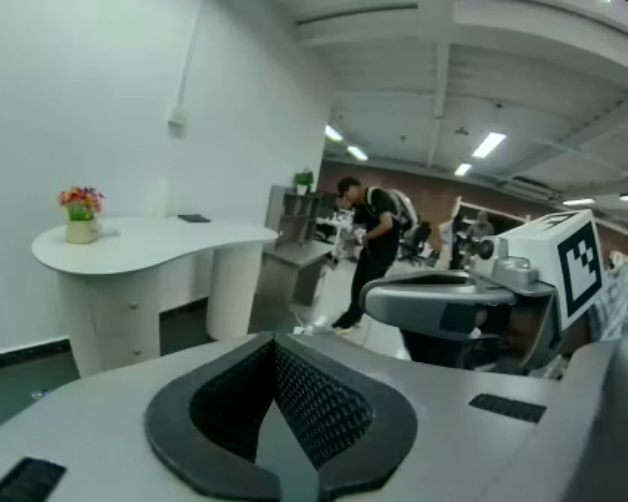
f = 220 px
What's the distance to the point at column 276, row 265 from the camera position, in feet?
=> 7
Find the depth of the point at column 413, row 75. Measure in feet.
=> 7
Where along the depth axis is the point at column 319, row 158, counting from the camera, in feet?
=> 9
